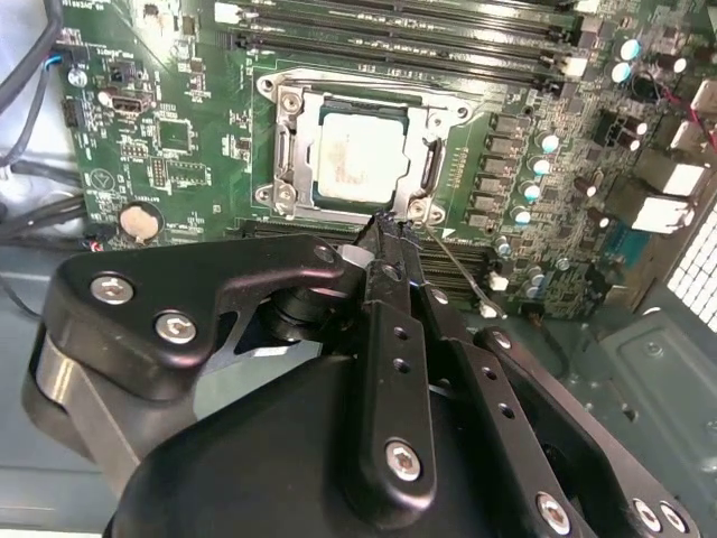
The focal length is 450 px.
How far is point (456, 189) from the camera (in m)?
0.236
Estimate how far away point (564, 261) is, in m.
0.259
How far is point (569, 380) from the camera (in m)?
0.240
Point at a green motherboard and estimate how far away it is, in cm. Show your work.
Location: (499, 122)
Edges: (77, 159), (704, 159)
Span in pixels = 704 - 77 = 627 px
Real span: about 30.7 cm
Distance from the camera = focal length * real span / span in pixels = 450 * 30.7 / 627 = 22.0 cm
